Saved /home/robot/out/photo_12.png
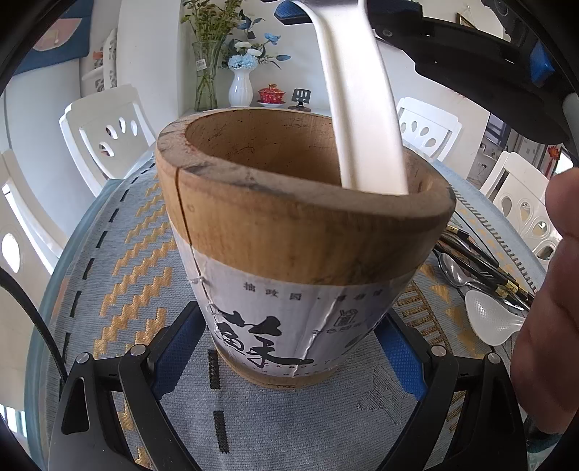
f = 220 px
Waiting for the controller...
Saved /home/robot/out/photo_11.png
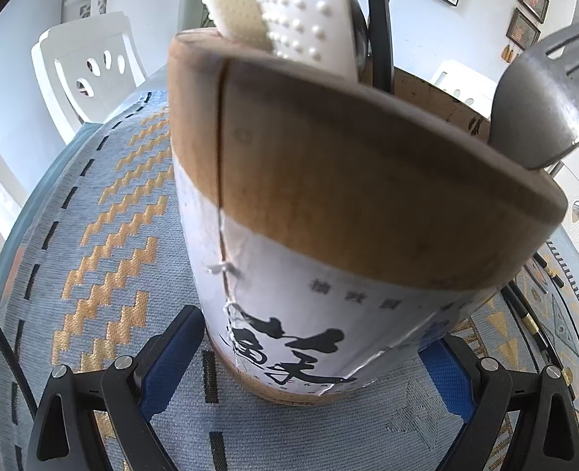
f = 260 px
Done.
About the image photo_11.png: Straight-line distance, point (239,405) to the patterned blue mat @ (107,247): 0.132m.
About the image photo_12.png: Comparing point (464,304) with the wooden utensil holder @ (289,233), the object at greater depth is point (464,304).
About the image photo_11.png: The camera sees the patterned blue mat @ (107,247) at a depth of 0.149m.
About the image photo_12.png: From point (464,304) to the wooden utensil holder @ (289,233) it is 0.219m.
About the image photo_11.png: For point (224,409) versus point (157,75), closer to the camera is point (224,409).
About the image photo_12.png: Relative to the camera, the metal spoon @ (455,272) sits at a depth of 0.179m.
